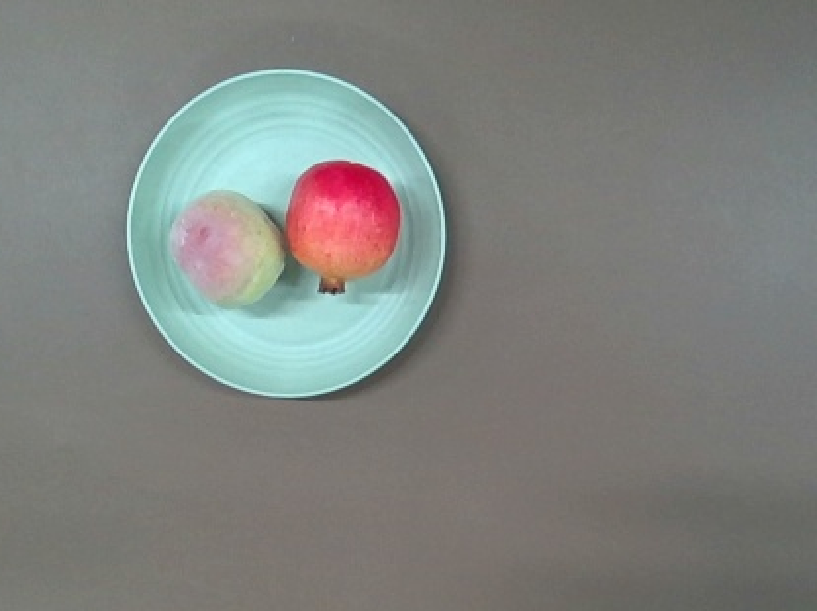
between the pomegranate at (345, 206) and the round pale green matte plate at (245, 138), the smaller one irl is the pomegranate.
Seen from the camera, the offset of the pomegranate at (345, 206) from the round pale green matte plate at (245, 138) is 2.9 inches to the right, 2.6 inches down and 2.5 inches back.
